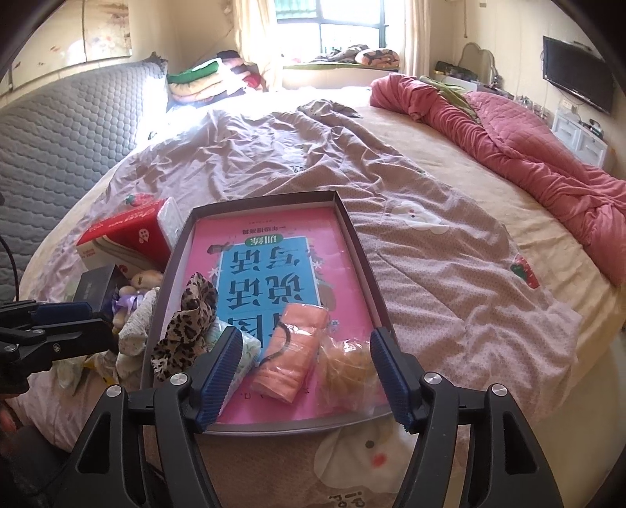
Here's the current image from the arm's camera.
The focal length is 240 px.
How far off is the spot at (171, 219) from whoever took this picture?
It's roughly 295 millimeters from the lens.
How far off is the spot at (169, 168) from whoever took this picture?
It's roughly 548 millimeters from the lens.
How far off is the spot at (341, 109) from whoever took this picture?
It's roughly 765 millimeters from the lens.
